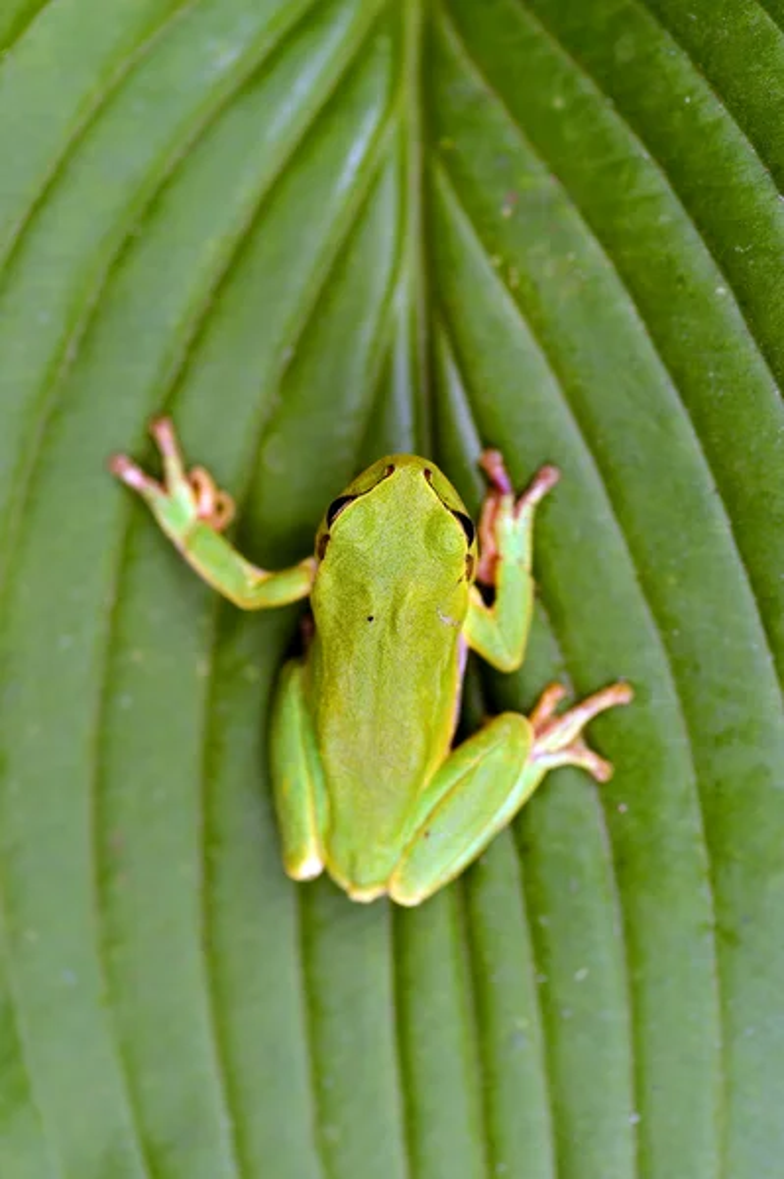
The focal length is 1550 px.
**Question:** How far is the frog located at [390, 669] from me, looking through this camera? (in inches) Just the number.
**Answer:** 5.2

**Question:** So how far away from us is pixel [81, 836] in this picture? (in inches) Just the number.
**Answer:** 5.4

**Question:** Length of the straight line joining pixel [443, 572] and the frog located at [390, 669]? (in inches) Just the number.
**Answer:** 0.4

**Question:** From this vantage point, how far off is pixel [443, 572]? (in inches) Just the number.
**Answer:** 5.1

